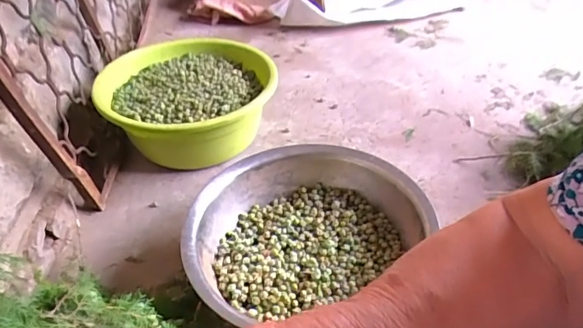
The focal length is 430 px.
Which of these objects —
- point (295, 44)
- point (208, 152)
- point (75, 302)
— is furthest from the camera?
point (295, 44)

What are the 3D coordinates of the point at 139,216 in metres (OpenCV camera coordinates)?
(-0.336, 0.116, 0.957)

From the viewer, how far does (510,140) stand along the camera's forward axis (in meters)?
1.14

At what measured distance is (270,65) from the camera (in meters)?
1.07

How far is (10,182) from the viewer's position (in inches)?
32.76

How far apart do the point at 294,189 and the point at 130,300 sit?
0.41 meters

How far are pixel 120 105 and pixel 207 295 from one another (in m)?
0.58

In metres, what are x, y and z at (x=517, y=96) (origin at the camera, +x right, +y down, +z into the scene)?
(0.694, -0.207, 1.316)

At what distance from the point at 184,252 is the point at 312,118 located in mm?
636

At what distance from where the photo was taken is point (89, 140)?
3.446 feet

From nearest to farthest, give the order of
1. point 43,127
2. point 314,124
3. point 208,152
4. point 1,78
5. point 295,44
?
point 1,78
point 43,127
point 208,152
point 314,124
point 295,44

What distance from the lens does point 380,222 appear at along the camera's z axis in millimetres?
864

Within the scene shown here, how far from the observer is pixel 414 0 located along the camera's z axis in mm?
1931

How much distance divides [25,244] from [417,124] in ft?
3.28

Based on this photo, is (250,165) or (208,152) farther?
(208,152)

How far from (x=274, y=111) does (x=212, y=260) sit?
0.57 m

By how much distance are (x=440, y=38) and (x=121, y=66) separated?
3.806ft

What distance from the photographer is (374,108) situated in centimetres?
127.7

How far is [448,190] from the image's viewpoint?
3.313 ft

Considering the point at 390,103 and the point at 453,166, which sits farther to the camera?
the point at 390,103

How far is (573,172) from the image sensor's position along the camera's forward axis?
0.821 ft

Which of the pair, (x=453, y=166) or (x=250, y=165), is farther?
(x=453, y=166)

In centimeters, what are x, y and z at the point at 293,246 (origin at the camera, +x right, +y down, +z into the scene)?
(0.5, 15.8, 82.5)
